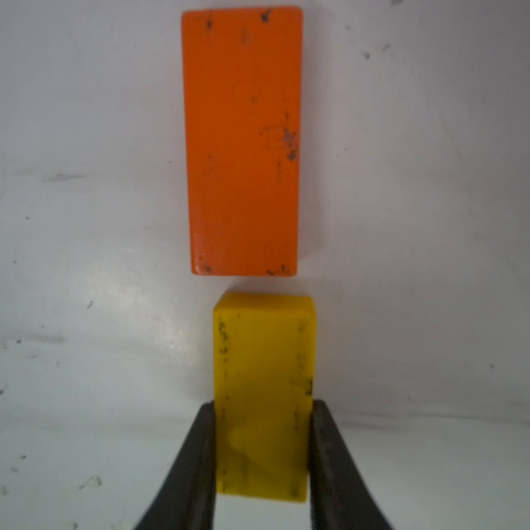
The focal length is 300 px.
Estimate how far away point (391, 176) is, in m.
0.086
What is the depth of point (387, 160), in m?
0.085
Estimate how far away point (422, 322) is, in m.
0.094
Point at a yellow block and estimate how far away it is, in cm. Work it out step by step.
Position in the image: (265, 326)
Edge pixels: (214, 394), (312, 399)
Size in the image = sqrt((312 - 214)^2 + (399 - 394)^2) = 98 px
Real size ≈ 2.7 cm
Distance from the camera = focal length * real size / size in the image = 300 * 2.7 / 98 = 8.3 cm
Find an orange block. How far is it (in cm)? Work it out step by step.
Position in the image: (241, 45)
Edge pixels: (186, 141), (298, 141)
Size in the image = 298 - 186 = 112 px
Real size ≈ 2.8 cm
Distance from the camera = focal length * real size / size in the image = 300 * 2.8 / 112 = 7.5 cm
